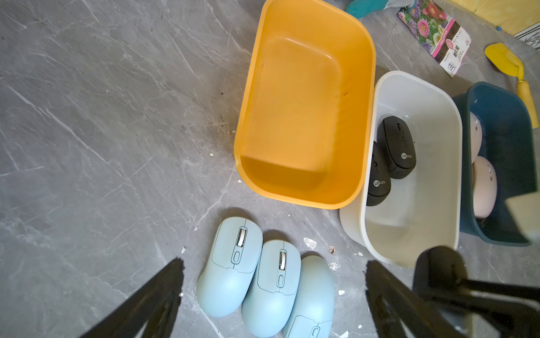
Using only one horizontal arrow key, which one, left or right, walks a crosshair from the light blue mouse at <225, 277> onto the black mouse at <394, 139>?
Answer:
Right.
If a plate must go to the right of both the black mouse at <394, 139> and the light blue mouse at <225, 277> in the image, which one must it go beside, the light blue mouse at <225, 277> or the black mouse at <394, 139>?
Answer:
The black mouse.
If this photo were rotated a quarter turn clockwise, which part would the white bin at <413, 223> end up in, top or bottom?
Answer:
Bottom.
